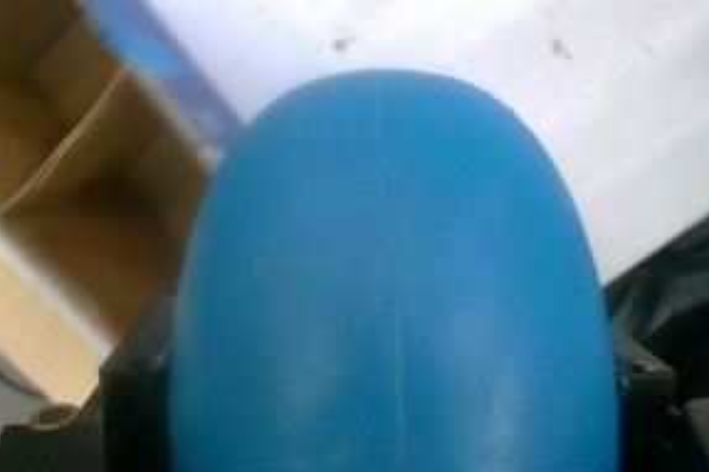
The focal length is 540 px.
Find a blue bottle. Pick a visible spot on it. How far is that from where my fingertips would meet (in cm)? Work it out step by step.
Where the fingertips would meet: at (352, 332), depth ≈ 11.4 cm
Blue bottle: at (391, 359), depth ≈ 6.5 cm
Ahead = object depth - fingertip depth = 6.5 - 11.4 = -4.9 cm
Right of the fingertips ≈ 0.1 cm
Down from the fingertips ≈ 0.0 cm
Distance = sqrt(ahead^2 + right^2 + down^2) = sqrt((-4.9)^2 + 0.1^2 + 0.0^2) = 4.9 cm
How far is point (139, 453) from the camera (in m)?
0.079
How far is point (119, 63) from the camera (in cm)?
37.4
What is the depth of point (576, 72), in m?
0.359
